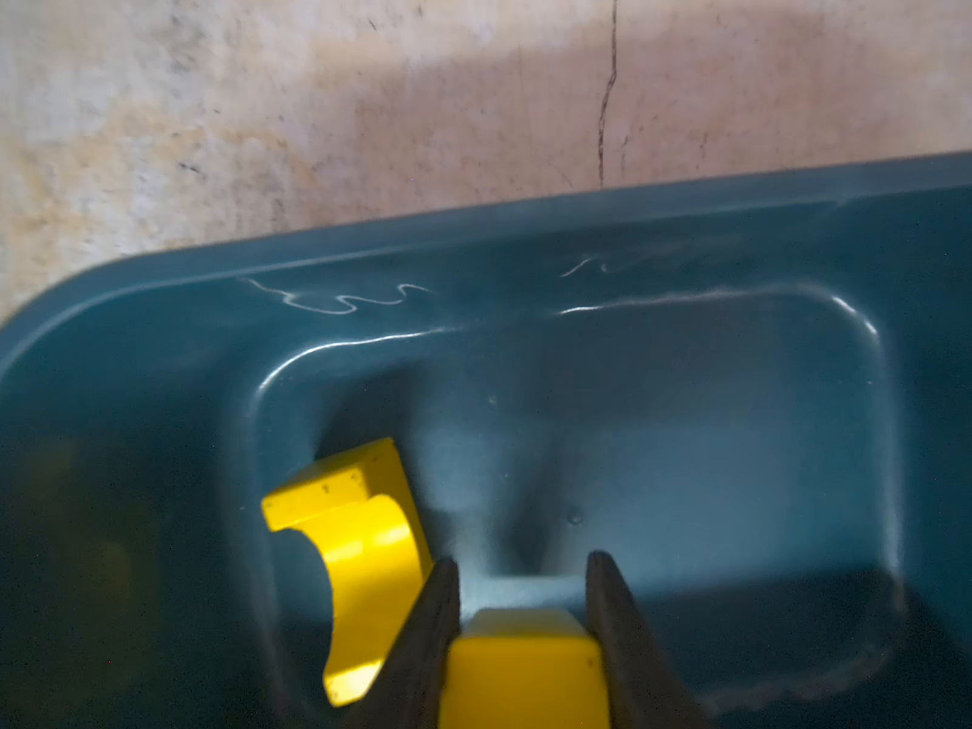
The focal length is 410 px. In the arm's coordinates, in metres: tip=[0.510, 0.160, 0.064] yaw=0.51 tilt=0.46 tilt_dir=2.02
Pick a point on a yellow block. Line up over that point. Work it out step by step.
Yellow block: pixel (522, 675)
Going straight down, the gripper lands at: (520, 591)
Error right in the picture ≈ 0.000 m
Error up in the picture ≈ -0.002 m
Picture right, in the arm's axes = (cos(yaw), sin(yaw)) = (cos(0.51), sin(0.51)) = (0.873, 0.488)
Picture up, in the arm's axes = (-sin(yaw), cos(yaw)) = (-0.488, 0.873)
Move = error right · picture right + error up · picture up = 0.000 · (0.873, 0.488) + (-0.002) · (-0.488, 0.873) = (0.001, -0.002) m
Goal = tip + move = (0.510, 0.160) + (0.001, -0.002) = (0.511, 0.158) m
Distance to move = √(0.001² + (-0.002)²) = 0.002 m
Lined up to begin with (within 0.02 m)? 0.002 < 0.02, so yes
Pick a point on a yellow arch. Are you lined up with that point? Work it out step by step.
Yellow arch: pixel (361, 548)
Going straight down, the gripper lands at: (520, 591)
Error right in the picture ≈ -0.044 m
Error up in the picture ≈ 0.001 m
Picture right, in the arm's axes = (cos(yaw), sin(yaw)) = (cos(0.51), sin(0.51)) = (0.873, 0.488)
Picture up, in the arm's axes = (-sin(yaw), cos(yaw)) = (-0.488, 0.873)
Move = error right · picture right + error up · picture up = -0.044 · (0.873, 0.488) + 0.001 · (-0.488, 0.873) = (-0.039, -0.021) m
Goal = tip + move = (0.510, 0.160) + (-0.039, -0.021) = (0.471, 0.139) m
Distance to move = √((-0.039)² + (-0.021)²) = 0.044 m
Lined up (within 0.02 m)? 0.044 ≥ 0.02, so no
